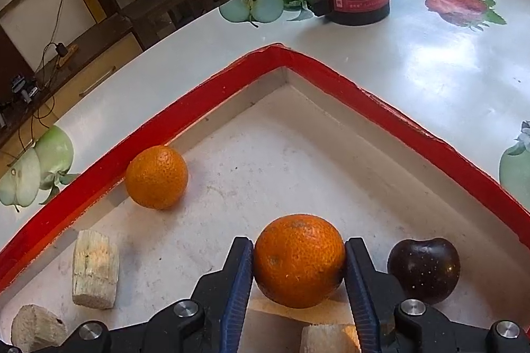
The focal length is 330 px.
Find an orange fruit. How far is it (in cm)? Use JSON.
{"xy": [301, 255], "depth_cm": 10.6}
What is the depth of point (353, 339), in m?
0.097
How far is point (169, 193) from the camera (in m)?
0.160
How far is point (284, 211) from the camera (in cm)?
15.6
